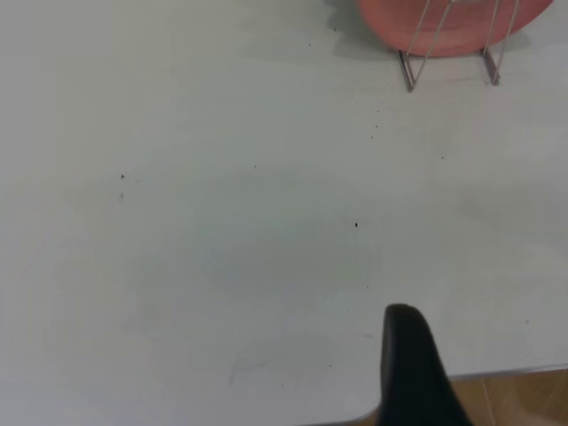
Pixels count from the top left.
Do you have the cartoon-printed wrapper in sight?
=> no
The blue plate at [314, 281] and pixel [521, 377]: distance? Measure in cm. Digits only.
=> no blue plate visible
